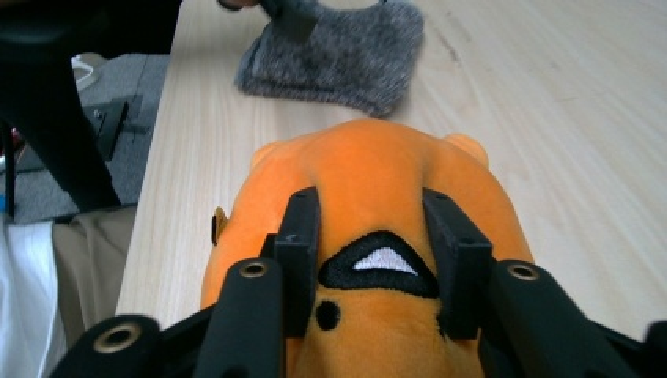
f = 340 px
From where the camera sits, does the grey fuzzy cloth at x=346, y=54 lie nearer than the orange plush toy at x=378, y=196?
no

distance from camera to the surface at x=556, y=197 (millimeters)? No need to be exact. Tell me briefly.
The camera is 216 mm from the surface at x=556, y=197.

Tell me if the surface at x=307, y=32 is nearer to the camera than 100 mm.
no

